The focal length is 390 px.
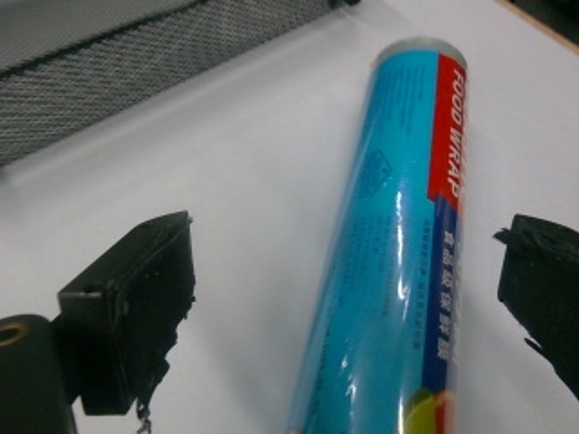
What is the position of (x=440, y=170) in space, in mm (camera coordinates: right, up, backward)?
(66, 20, -169)

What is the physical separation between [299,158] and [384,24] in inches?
6.14

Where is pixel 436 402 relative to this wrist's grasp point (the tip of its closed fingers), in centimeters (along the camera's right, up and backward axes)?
(3.4, -5.3, -1.2)

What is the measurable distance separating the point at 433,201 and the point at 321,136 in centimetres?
10.8

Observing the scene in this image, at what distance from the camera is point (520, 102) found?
276 millimetres

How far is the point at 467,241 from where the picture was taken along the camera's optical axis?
217 millimetres

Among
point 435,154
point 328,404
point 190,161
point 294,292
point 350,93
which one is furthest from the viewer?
point 350,93

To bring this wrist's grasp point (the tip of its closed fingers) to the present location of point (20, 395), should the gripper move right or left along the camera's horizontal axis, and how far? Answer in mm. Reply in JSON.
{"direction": "left", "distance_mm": 47}

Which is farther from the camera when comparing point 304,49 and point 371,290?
point 304,49

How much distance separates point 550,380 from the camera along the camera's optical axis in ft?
0.594

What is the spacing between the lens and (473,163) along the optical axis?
9.65 inches

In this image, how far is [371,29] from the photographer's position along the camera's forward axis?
307 millimetres

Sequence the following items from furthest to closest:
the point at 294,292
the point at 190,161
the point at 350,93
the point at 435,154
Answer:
the point at 350,93 → the point at 190,161 → the point at 294,292 → the point at 435,154

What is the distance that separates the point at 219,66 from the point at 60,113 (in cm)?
10.6

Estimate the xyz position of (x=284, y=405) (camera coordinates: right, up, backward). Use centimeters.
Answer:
(-0.2, -8.3, -17.2)

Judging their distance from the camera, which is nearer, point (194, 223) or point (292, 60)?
point (194, 223)

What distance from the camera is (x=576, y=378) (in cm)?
6.9

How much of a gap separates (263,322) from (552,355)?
0.439 ft

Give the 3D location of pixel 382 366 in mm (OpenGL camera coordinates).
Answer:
(31, -49, -128)

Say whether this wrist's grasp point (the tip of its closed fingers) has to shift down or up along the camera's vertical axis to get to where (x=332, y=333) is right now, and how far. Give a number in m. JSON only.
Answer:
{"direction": "down", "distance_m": 0.035}

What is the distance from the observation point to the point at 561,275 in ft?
0.234

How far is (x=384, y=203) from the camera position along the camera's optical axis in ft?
0.531

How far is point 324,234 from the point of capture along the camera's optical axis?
0.215 m

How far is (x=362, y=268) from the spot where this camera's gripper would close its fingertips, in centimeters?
4.2

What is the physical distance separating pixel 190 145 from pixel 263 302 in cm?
10.8

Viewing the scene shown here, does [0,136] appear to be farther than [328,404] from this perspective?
Yes

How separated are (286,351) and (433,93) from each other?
5.68 inches
